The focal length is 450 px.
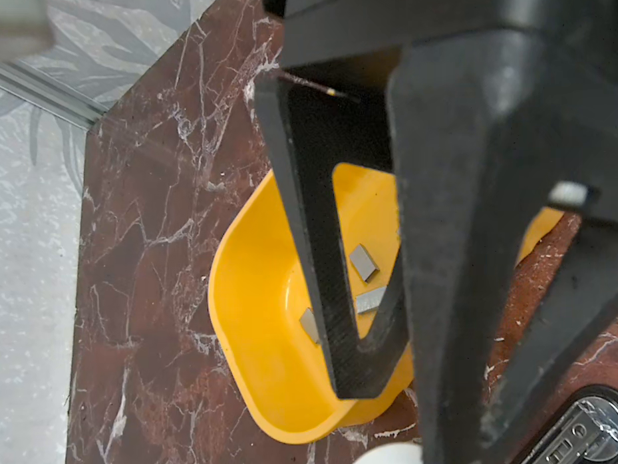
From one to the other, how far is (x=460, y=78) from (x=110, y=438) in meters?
0.532

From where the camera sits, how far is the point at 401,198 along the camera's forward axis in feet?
0.223

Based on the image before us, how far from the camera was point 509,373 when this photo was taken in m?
0.088

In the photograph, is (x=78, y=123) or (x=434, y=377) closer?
(x=434, y=377)

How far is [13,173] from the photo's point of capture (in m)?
0.717

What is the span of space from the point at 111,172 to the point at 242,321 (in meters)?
0.422

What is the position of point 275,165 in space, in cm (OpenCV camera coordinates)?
(-0.7, -1.5, 11.6)

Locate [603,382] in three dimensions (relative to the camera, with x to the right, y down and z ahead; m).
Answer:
(0.151, 0.072, 0.199)

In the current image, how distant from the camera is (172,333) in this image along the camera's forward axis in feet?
1.554

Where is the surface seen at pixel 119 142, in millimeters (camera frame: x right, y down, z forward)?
(-240, -106, 689)

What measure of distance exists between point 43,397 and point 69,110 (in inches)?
16.14

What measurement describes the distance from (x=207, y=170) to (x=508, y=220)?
484mm

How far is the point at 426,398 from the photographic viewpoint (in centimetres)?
7.5

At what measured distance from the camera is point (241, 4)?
58.0 cm

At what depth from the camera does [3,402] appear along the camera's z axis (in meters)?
0.571

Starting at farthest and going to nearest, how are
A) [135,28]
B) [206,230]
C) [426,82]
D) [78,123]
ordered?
1. [78,123]
2. [135,28]
3. [206,230]
4. [426,82]

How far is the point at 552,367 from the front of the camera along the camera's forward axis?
0.270 feet

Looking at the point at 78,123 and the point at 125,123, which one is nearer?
the point at 125,123

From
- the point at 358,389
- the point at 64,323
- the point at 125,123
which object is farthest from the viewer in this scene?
the point at 125,123

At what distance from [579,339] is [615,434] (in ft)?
0.497

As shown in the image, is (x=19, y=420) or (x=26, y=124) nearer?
(x=19, y=420)

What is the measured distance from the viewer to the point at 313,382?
1.048ft

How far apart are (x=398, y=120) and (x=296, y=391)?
0.264 m
